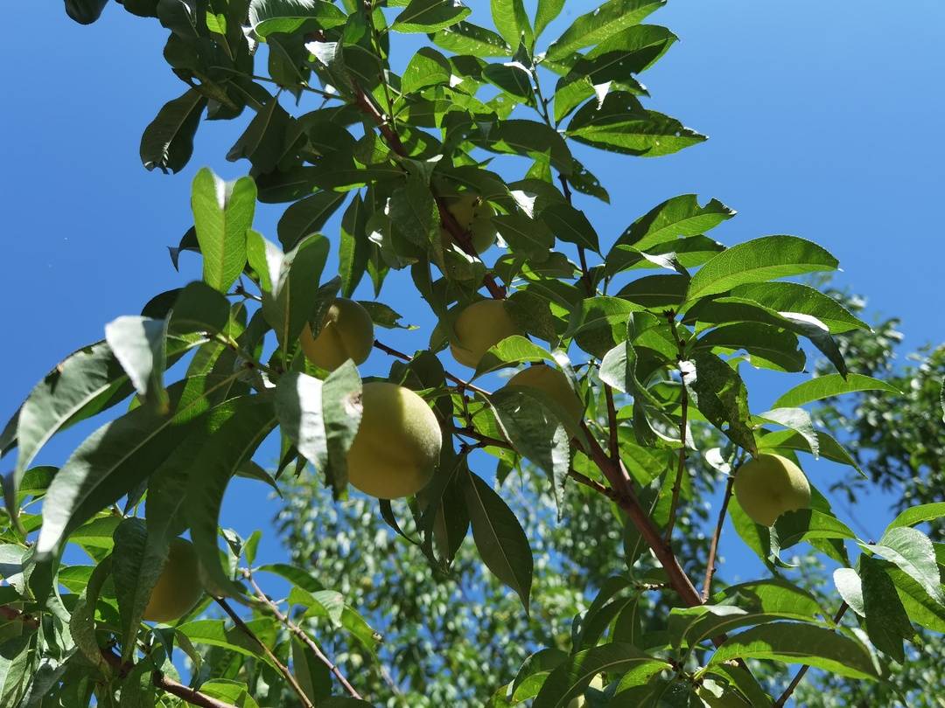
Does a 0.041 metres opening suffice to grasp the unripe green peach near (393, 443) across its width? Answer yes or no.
No.
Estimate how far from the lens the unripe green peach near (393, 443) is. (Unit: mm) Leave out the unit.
685
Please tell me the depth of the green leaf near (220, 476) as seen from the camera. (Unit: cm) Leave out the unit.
61.8
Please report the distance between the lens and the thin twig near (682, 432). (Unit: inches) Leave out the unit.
31.3
